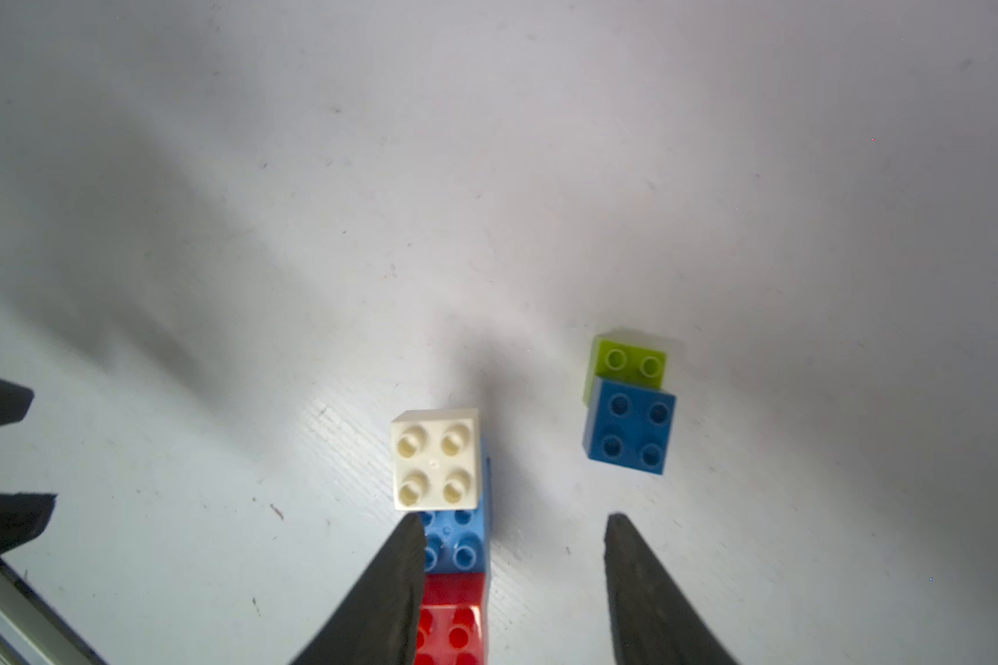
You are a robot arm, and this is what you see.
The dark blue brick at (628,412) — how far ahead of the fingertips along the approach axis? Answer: 64mm
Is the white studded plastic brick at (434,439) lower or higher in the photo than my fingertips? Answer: Higher
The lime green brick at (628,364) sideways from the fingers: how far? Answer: Right by 56mm
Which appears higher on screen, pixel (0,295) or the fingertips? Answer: Pixel (0,295)
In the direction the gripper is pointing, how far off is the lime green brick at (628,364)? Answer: 91mm
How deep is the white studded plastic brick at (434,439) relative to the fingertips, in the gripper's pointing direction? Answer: 48mm
